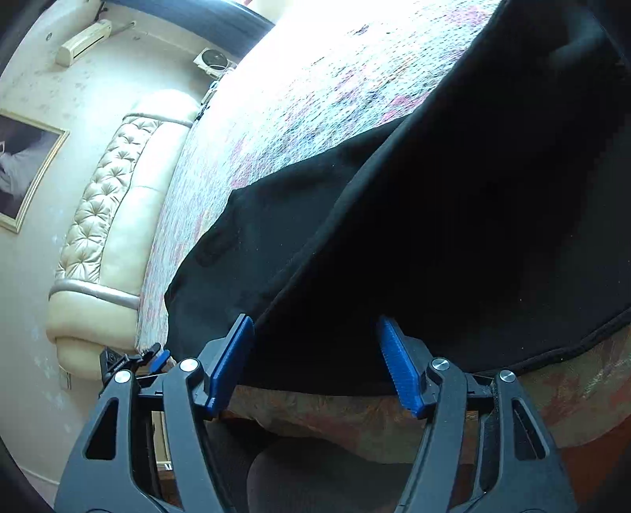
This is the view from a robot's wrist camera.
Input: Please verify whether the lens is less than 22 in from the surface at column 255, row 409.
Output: Yes
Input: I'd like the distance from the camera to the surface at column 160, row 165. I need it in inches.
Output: 49.8 in
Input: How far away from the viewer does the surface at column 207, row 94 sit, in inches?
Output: 64.8 in
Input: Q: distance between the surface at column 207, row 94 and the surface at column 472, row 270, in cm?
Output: 234.5 cm
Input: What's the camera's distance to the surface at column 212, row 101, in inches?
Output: 55.7 in
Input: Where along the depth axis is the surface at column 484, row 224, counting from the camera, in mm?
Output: 103 mm
